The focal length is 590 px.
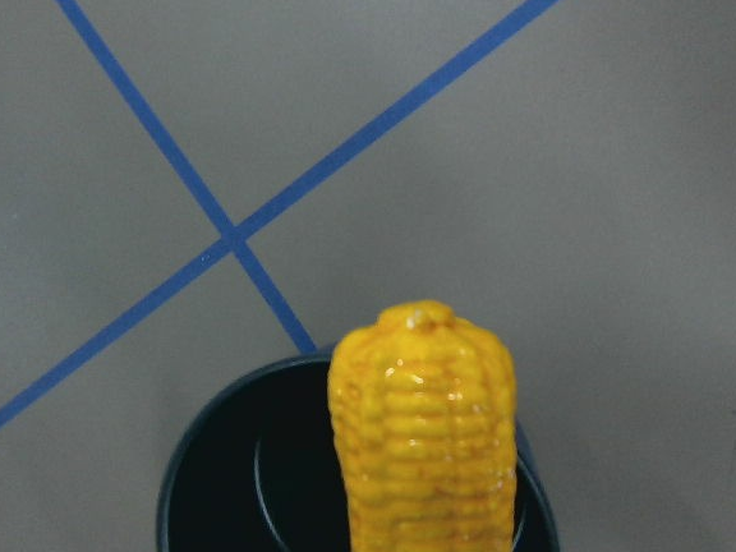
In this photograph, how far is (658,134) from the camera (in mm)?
289

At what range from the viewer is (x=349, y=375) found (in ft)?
0.47

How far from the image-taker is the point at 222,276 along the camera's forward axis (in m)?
0.34

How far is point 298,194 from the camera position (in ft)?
1.09

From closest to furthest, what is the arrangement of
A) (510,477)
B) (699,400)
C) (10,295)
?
(510,477)
(699,400)
(10,295)

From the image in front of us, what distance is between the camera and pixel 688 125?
28.6cm

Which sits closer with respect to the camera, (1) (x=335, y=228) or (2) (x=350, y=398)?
(2) (x=350, y=398)

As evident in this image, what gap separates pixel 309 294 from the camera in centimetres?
33.4

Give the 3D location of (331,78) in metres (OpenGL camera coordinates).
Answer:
(-0.020, 0.108, -0.323)

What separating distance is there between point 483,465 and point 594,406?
19.3 cm

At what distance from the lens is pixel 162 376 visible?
0.36m

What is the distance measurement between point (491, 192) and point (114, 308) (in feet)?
0.77

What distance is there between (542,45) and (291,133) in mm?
140

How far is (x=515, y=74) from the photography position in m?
0.30

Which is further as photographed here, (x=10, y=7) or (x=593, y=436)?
(x=10, y=7)

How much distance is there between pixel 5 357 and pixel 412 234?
0.28 meters

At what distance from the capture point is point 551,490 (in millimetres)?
312

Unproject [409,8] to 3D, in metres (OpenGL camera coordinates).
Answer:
(0.022, 0.142, -0.312)

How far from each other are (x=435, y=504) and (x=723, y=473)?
0.757 feet

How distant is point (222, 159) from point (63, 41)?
0.13 m

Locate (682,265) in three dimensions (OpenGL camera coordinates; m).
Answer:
(0.156, 0.005, -0.290)

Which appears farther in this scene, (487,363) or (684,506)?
(684,506)

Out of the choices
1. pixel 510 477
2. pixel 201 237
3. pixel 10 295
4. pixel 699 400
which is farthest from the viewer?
pixel 10 295
